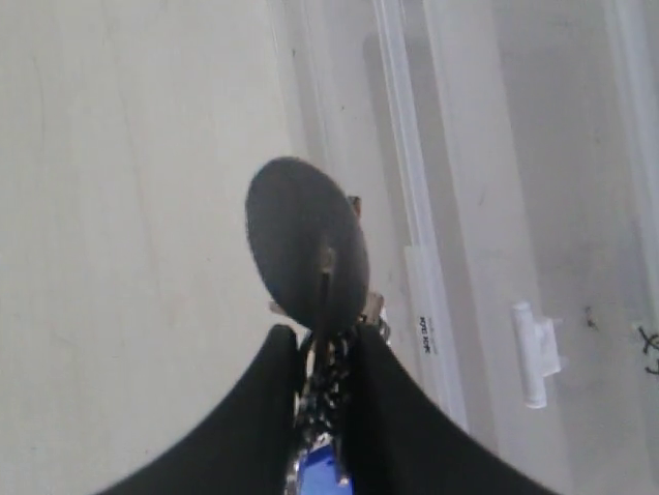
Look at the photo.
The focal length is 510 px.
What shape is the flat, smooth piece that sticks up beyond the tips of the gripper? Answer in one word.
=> Oval
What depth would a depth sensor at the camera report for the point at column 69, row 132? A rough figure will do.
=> approximately 0.18 metres
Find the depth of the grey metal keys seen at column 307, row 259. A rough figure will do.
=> approximately 0.11 metres
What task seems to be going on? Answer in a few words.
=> Moving a gripped object near a container
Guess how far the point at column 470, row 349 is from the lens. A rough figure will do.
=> approximately 0.29 metres
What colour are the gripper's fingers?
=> The gripper's fingers are black.
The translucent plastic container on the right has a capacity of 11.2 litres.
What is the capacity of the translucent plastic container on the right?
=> The container's capacity is 11.2 litres.
